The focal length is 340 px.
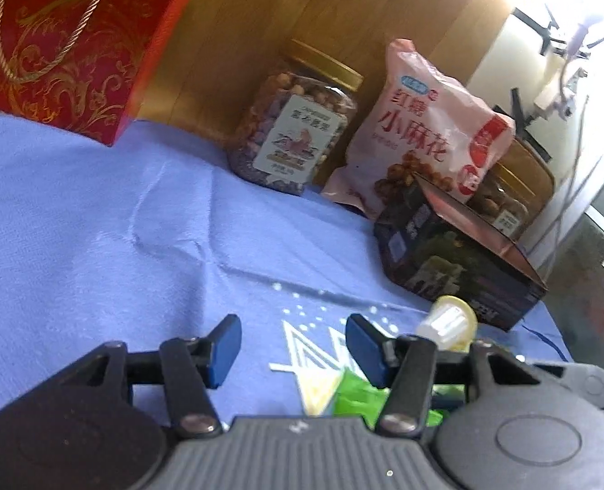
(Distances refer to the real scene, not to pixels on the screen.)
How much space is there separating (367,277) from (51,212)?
0.844 ft

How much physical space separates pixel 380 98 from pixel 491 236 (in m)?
0.240

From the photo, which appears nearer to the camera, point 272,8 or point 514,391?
point 514,391

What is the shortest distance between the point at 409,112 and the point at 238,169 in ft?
0.713

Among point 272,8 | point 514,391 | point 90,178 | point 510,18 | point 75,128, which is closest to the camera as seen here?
point 514,391

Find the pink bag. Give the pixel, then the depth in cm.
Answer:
[422,130], 38.4 cm

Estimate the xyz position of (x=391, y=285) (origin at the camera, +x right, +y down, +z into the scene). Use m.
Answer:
(0.087, 0.039, 0.323)

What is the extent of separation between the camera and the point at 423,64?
36.4 centimetres

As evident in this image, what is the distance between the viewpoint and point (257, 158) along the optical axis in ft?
1.107

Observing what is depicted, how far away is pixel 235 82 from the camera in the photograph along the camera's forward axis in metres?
0.364

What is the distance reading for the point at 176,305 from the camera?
0.547ft

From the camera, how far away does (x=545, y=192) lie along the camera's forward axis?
59.0 centimetres

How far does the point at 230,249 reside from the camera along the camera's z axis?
227 mm

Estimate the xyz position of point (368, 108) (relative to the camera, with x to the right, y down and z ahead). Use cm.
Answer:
(8.7, -17.7, 41.2)

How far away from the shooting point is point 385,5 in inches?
13.13

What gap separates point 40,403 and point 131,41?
0.263 metres

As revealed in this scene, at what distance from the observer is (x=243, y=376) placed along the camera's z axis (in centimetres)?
15.5

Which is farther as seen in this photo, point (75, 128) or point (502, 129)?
point (502, 129)
